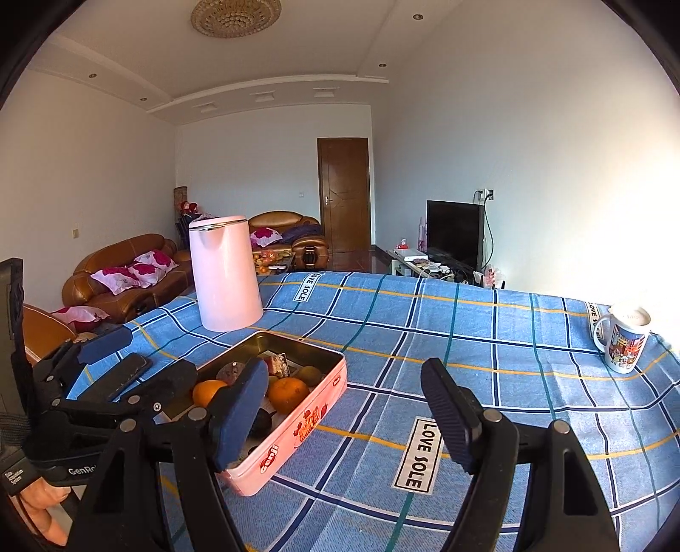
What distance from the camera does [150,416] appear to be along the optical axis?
89 mm

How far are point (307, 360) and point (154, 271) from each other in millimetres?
2622

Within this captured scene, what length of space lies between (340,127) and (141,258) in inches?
143.47

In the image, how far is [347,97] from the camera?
340.1 centimetres

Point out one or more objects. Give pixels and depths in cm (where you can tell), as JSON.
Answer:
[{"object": "patterned mug", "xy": [624, 339]}, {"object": "tin", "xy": [297, 424], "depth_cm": 22.6}]

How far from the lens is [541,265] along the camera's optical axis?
1.144 meters

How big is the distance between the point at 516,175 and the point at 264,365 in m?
1.700

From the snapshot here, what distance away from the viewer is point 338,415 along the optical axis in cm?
27.3

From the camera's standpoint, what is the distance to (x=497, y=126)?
4.008 feet

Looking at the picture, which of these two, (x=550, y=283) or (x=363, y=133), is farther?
(x=363, y=133)

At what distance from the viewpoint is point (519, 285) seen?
1338 mm

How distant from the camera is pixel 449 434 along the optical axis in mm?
78

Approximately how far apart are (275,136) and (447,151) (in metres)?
3.043

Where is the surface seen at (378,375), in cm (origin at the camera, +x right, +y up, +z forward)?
(4.8, -11.1, 33.6)

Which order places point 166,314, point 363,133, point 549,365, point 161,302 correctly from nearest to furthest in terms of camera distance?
point 549,365 → point 166,314 → point 161,302 → point 363,133

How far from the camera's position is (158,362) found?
35.5 centimetres

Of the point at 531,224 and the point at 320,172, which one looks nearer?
the point at 531,224

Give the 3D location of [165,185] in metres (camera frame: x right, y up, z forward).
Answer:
(-2.952, 1.773, 3.323)
